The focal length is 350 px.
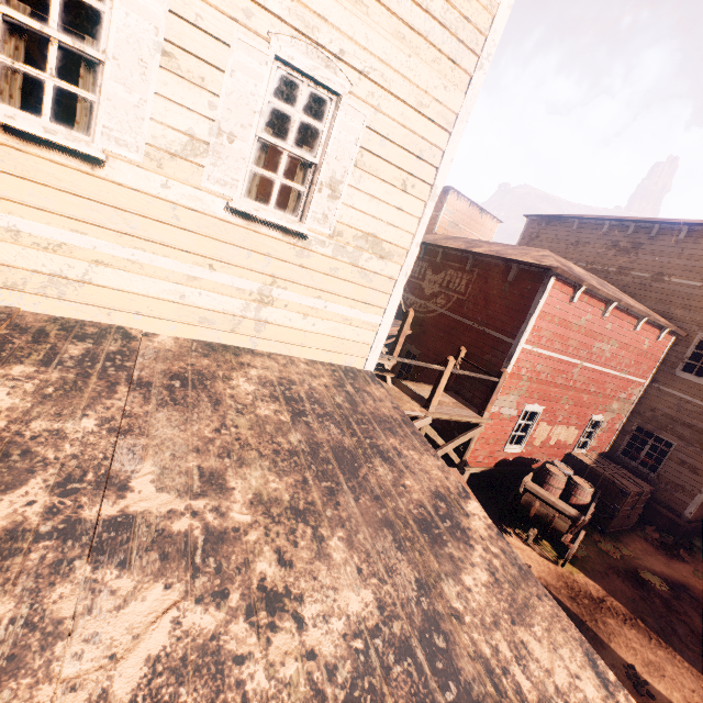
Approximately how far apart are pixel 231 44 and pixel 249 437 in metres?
3.58

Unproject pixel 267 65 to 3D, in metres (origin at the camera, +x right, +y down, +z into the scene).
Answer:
(-0.80, -2.74, 3.36)

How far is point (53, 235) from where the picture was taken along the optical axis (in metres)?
3.23

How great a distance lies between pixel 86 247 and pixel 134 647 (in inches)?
131

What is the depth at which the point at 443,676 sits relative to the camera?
1.88m

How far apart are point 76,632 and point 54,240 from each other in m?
3.25

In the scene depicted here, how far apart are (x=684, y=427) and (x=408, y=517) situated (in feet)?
50.6

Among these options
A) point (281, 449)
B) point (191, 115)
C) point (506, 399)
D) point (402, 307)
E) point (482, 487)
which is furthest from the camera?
point (482, 487)

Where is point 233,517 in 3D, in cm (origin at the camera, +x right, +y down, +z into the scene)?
(-75, 106, 223)

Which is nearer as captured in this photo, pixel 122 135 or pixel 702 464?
pixel 122 135

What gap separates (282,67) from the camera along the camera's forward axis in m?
3.50

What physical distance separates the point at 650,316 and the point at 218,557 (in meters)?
14.3

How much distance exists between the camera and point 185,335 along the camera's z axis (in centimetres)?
404

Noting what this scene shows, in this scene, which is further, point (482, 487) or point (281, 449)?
point (482, 487)

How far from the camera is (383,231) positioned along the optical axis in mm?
4574

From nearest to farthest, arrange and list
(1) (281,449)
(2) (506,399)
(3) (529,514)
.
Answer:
(1) (281,449)
(3) (529,514)
(2) (506,399)

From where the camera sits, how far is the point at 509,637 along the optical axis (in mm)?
2227

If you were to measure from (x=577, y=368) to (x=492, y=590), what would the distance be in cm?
1077

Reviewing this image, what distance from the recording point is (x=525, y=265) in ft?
31.4

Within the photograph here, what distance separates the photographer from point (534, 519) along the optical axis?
918 centimetres

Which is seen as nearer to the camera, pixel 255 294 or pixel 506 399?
pixel 255 294

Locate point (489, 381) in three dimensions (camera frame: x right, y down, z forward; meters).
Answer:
(4.00, 0.88, 10.20)

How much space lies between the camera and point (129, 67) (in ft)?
9.82
